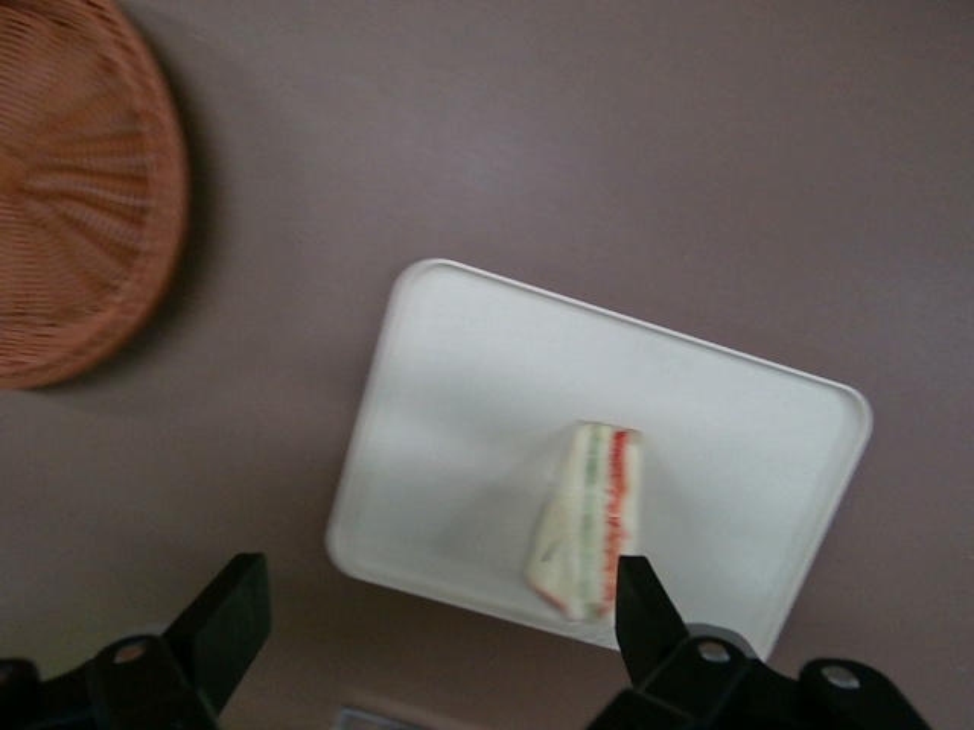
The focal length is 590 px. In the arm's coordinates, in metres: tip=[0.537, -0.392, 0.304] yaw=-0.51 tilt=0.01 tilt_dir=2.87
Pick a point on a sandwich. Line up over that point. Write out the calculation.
Sandwich: at (591, 517)
Going straight down, the gripper lands at: (478, 377)
Gap right in the image ≈ 0.079 m
Gap up in the image ≈ -0.090 m
Image right, in the arm's axes = (cos(yaw), sin(yaw)) = (cos(-0.51), sin(-0.51)) = (0.873, -0.488)
Image up, in the arm's axes = (-sin(yaw), cos(yaw)) = (0.488, 0.873)
Move = gap right · image right + gap up · image up = 0.079 · (0.873, -0.488) + (-0.090) · (0.488, 0.873) = (0.025, -0.117) m
Goal = tip + move = (0.537, -0.392) + (0.025, -0.117) = (0.562, -0.509) m
Distance to move = √(0.025² + (-0.117)²) = 0.120 m
Lined up before the move (within 0.02 m)? 0.120 ≥ 0.02, so no
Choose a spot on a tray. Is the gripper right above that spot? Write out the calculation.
Tray: at (457, 380)
Going straight down, the gripper lands at: (478, 377)
Gap right in the image ≈ -0.016 m
Gap up in the image ≈ -0.002 m
Image right, in the arm's axes = (cos(yaw), sin(yaw)) = (cos(-0.51), sin(-0.51)) = (0.873, -0.488)
Image up, in the arm's axes = (-sin(yaw), cos(yaw)) = (0.488, 0.873)
Move = gap right · image right + gap up · image up = -0.016 · (0.873, -0.488) + (-0.002) · (0.488, 0.873) = (-0.015, 0.006) m
Goal = tip + move = (0.537, -0.392) + (-0.015, 0.006) = (0.522, -0.386) m
Distance to move = √((-0.015)² + 0.006²) = 0.016 m
Lined up (within 0.02 m)? 0.016 < 0.02, so yes
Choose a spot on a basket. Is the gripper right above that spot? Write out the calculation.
Basket: at (76, 183)
Going straight down, the gripper lands at: (478, 377)
Gap right in the image ≈ -0.278 m
Gap up in the image ≈ 0.146 m
Image right, in the arm's axes = (cos(yaw), sin(yaw)) = (cos(-0.51), sin(-0.51)) = (0.873, -0.488)
Image up, in the arm's axes = (-sin(yaw), cos(yaw)) = (0.488, 0.873)
Move = gap right · image right + gap up · image up = -0.278 · (0.873, -0.488) + 0.146 · (0.488, 0.873) = (-0.171, 0.263) m
Goal = tip + move = (0.537, -0.392) + (-0.171, 0.263) = (0.366, -0.129) m
Distance to move = √((-0.171)² + 0.263²) = 0.314 m
Lined up (within 0.02 m)? 0.314 ≥ 0.02, so no
